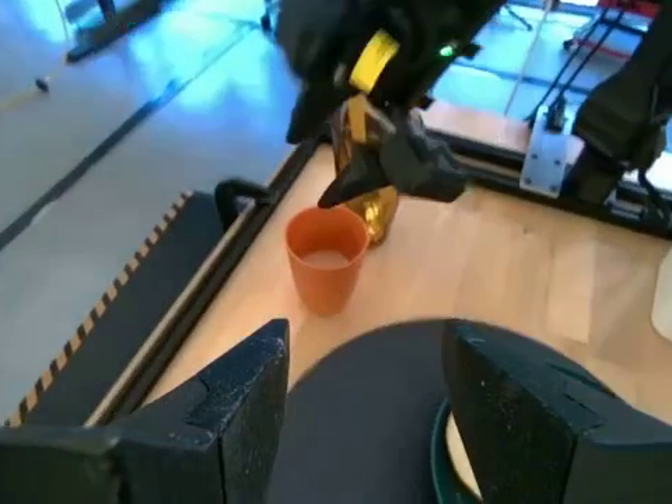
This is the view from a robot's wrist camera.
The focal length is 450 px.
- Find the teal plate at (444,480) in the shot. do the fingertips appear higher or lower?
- The fingertips are higher in the shot.
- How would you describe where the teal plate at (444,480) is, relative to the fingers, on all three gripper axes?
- The fingertips need to go 8.8 centimeters right, 23.7 centimeters down and 18.2 centimeters forward.
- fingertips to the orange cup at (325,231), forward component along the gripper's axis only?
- Roughly 34.4 centimeters.
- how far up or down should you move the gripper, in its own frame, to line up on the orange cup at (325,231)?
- For the arm to point straight at the orange cup at (325,231), its up/down shift in the gripper's frame is 7.8 centimeters down.
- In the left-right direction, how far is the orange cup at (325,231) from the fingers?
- For the orange cup at (325,231): 0.8 centimeters left.
